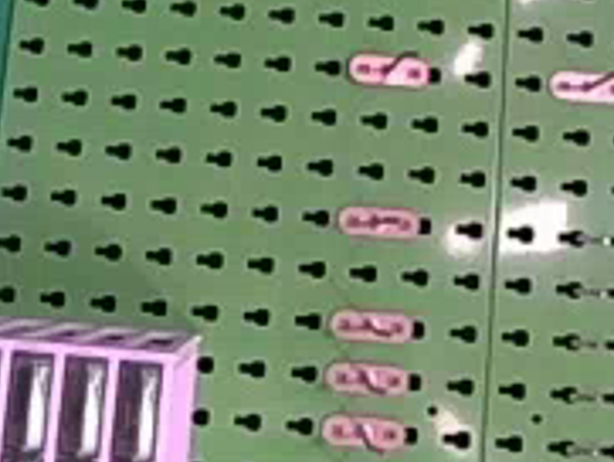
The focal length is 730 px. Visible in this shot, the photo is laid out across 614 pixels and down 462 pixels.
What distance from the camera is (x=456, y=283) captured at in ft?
2.423

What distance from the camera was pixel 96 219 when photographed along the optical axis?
70.7 cm

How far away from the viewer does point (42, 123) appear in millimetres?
709

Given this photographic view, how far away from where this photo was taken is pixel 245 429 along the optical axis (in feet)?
2.313

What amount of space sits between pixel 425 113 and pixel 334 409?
0.298 meters

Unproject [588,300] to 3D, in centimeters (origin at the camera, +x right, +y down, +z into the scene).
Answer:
(26.9, 6.6, 71.6)

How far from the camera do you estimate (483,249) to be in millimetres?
715

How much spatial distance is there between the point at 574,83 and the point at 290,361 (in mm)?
389

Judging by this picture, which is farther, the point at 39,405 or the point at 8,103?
the point at 8,103

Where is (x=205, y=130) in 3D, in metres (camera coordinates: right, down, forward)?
(-0.100, -0.099, 0.713)

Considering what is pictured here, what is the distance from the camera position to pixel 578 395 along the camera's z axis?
28.22 inches

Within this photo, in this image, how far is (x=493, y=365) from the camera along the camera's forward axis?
71.2 cm

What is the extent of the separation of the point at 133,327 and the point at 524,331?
0.382m

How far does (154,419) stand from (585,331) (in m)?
0.415

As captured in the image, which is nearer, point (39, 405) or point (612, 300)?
point (39, 405)

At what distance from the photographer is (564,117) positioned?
2.367 feet

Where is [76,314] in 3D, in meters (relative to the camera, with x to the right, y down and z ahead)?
(-0.223, 0.080, 0.703)

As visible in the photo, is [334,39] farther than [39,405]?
Yes

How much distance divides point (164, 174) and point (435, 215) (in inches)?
10.50

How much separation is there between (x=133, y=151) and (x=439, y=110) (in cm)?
30.2

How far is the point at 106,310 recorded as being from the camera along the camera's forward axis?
0.717 m
